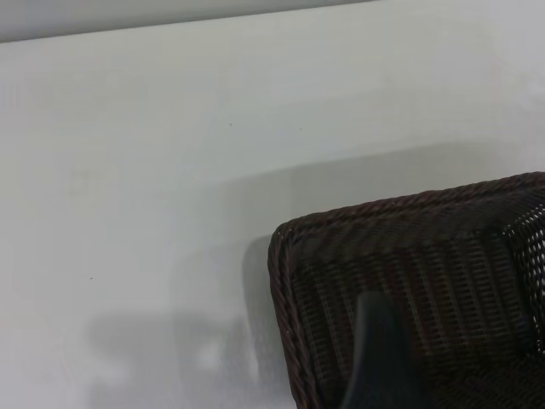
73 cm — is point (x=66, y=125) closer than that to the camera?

yes

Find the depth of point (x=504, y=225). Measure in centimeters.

around 51.1 cm

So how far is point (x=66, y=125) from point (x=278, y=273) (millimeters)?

around 257 mm

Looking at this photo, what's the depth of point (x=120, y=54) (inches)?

around 20.7 in

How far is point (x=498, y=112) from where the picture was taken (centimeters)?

around 58.9 cm

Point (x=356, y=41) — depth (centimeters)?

around 58.1 cm

